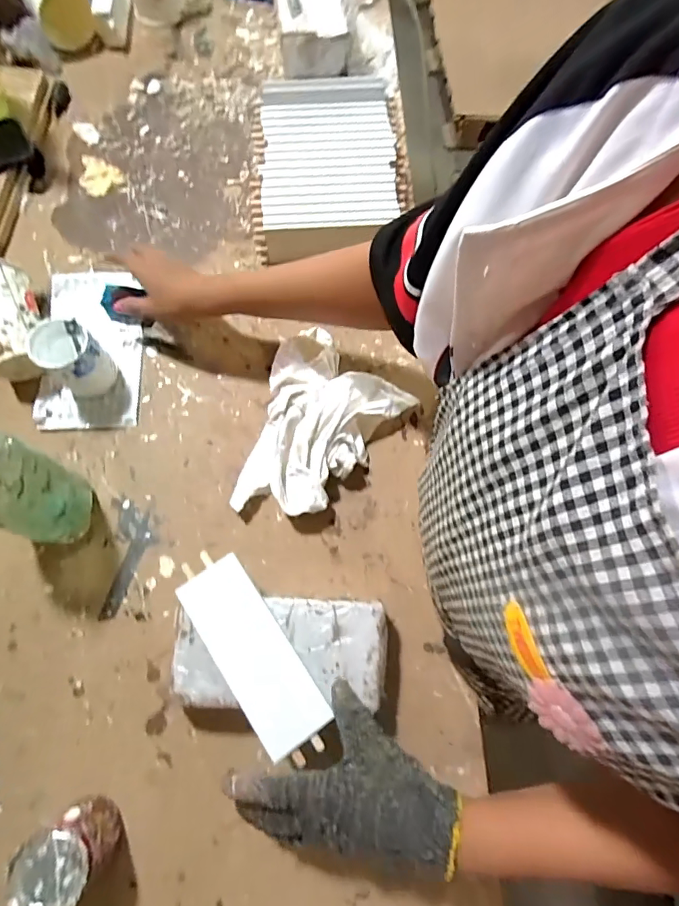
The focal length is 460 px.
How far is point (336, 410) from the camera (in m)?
0.517
